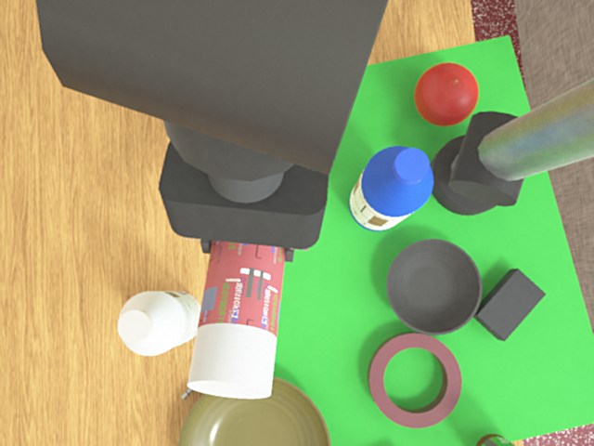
**depth check: the surface at (246, 250) beyond the surface at (271, 425)? (Y/N)**
N

**what is distance of the bottle at (158, 321) to the camera**
About 21.0in

**Camera-to-box at (508, 304) range?**
About 26.2in

**Which has more distance from the camera: the surface at (281, 254) or the surface at (376, 54)?**
The surface at (376, 54)

**How much extra depth does the surface at (154, 296) have over the surface at (135, 86)?**
About 13.6in

